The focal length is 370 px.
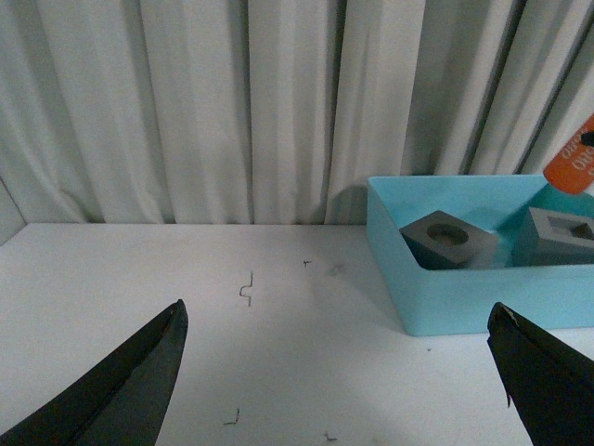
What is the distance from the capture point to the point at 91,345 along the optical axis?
417mm

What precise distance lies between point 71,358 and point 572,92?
0.733m

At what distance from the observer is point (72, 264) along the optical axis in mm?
538

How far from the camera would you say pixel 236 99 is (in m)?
0.521

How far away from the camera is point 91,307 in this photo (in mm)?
469

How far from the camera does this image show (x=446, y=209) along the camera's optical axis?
0.602 metres

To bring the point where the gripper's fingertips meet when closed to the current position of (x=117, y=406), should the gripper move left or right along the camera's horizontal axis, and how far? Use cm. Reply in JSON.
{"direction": "left", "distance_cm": 4.2}

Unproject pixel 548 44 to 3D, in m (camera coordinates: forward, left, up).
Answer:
(0.487, -0.334, 0.244)

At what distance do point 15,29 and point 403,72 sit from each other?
50.7 centimetres

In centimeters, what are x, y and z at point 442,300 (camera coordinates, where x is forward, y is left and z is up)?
(39.5, -15.6, -7.7)

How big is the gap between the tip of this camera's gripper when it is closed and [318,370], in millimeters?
317

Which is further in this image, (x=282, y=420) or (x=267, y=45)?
(x=267, y=45)

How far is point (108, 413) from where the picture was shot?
6.6 cm

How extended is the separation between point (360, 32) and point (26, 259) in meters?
0.569

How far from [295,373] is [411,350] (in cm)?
13.4

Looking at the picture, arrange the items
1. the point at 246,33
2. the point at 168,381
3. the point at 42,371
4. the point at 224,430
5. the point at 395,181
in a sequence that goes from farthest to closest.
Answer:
the point at 395,181 → the point at 246,33 → the point at 42,371 → the point at 224,430 → the point at 168,381

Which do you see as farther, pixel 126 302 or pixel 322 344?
pixel 126 302

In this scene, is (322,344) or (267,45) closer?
(322,344)

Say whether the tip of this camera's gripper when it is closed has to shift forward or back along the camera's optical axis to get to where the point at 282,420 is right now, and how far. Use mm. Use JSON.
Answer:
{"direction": "forward", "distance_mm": 241}

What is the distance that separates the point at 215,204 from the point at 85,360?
29.4cm

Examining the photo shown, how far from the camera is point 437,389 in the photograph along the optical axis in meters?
0.372

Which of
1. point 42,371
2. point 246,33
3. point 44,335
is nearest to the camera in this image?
point 42,371

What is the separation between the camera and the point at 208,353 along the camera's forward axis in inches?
16.04

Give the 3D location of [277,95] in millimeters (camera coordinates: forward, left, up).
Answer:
(504, 26, 181)

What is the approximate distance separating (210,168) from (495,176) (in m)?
0.446

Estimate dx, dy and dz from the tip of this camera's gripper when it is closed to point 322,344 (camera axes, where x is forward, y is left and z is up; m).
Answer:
(0.319, -0.020, -0.110)

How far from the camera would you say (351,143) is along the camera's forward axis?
543 millimetres
